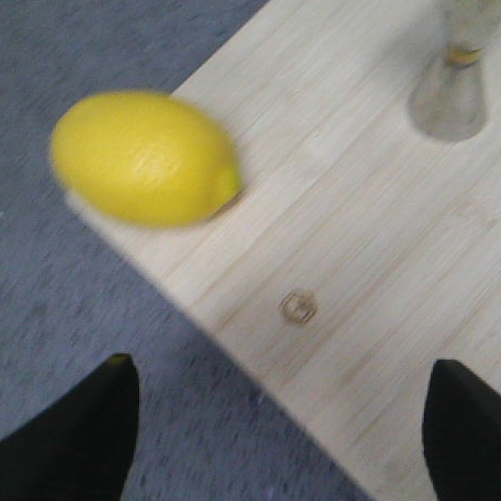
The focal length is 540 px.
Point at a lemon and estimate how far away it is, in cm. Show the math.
Position in the image: (139, 154)
Edge pixels: (50, 158), (235, 158)
Span in pixels = 235 - 50 = 185 px
Physical span: about 8.3 cm
Distance = focal length * physical span / span in pixels = 540 * 8.3 / 185 = 24.2 cm
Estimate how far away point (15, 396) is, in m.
0.282
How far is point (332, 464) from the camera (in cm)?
25.2
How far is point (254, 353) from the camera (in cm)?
25.4
